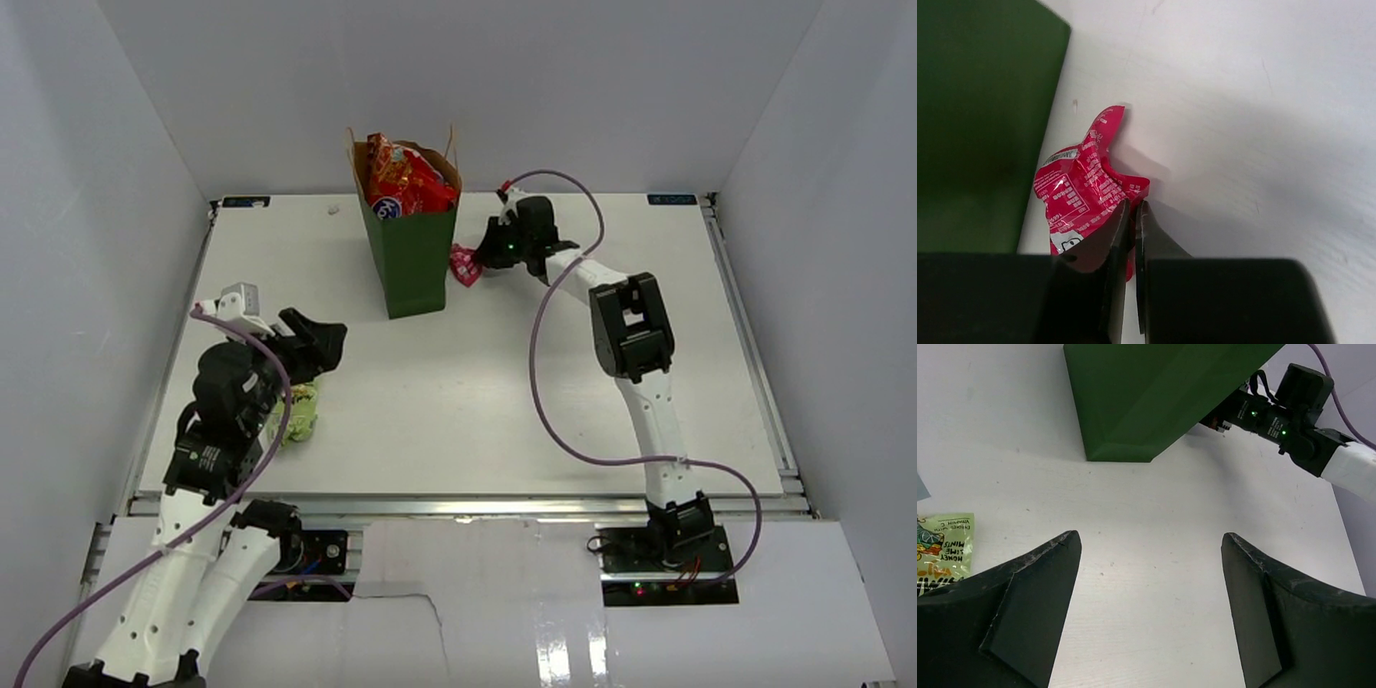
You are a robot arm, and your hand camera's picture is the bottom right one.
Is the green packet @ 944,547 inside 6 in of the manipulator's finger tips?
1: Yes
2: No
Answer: 2
